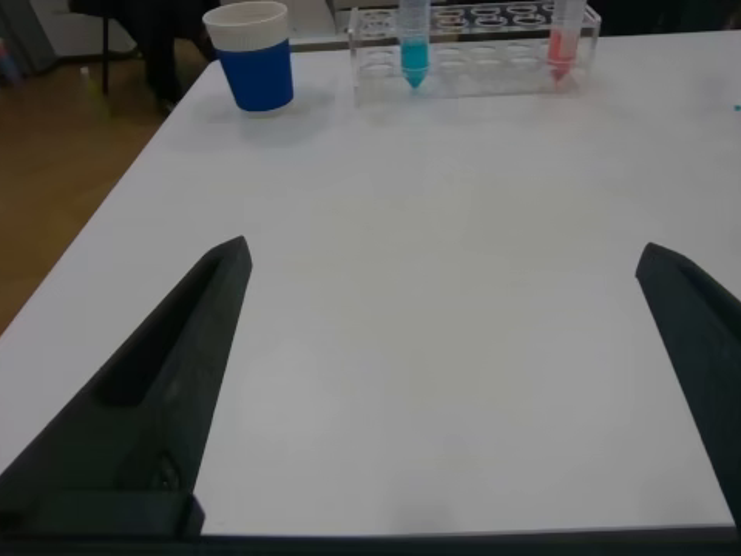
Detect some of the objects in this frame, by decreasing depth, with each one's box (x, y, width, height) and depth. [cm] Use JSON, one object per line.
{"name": "plastic test tube", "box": [398, 0, 31, 90], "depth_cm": 47.3}
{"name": "plastic test tube", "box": [546, 0, 41, 82], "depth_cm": 47.3}
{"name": "blue and white cup", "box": [202, 2, 91, 111], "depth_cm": 44.3}

